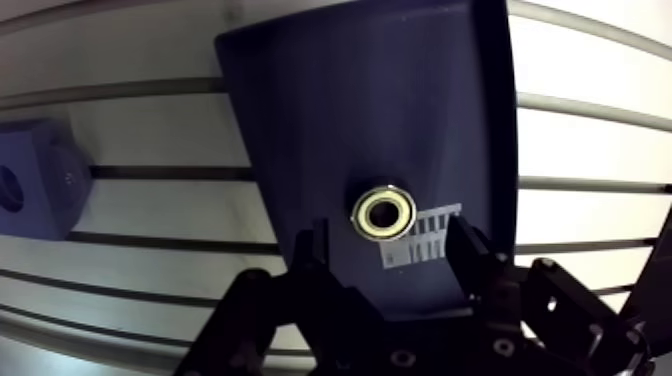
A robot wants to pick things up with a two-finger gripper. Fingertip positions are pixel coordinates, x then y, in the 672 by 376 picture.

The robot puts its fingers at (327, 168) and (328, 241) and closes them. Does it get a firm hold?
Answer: No

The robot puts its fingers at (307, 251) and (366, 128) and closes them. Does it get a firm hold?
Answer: No

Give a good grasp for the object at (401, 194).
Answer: [[375, 242], [383, 170]]

